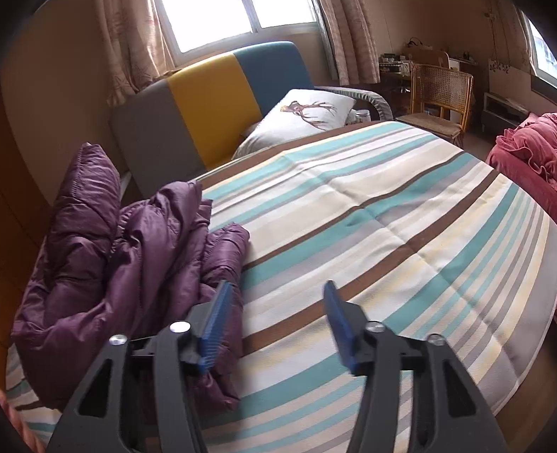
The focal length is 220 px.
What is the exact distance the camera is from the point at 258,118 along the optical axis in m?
1.043

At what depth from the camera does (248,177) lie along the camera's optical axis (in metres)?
0.381

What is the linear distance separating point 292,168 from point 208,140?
2.667 ft

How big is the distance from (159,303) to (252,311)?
0.276 ft

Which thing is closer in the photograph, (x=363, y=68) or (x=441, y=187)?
(x=441, y=187)

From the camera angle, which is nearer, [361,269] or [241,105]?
[361,269]

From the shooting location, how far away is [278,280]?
21.1cm

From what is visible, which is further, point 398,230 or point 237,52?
point 237,52

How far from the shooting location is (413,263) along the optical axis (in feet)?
0.584

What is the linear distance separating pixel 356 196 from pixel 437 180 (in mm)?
141

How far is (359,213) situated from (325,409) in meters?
0.210

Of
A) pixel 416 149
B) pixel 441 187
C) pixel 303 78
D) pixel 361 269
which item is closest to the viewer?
pixel 361 269

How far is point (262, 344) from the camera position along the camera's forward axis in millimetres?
165

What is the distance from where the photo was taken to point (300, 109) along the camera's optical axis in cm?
73.7

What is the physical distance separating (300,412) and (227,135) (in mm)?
1123

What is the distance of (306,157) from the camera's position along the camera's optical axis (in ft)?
1.270

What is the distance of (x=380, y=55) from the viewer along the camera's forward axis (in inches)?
45.26

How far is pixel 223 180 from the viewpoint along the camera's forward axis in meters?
0.403

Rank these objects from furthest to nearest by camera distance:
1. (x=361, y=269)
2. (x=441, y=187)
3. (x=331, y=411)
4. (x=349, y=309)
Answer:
(x=441, y=187)
(x=361, y=269)
(x=331, y=411)
(x=349, y=309)

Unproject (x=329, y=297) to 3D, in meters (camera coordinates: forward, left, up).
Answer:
(0.099, -0.025, -0.034)

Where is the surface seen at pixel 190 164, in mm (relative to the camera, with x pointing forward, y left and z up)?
(1020, 442, 314)

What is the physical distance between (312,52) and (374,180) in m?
1.436

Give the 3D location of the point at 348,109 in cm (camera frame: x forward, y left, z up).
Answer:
(78.9, -29.4, 49.0)
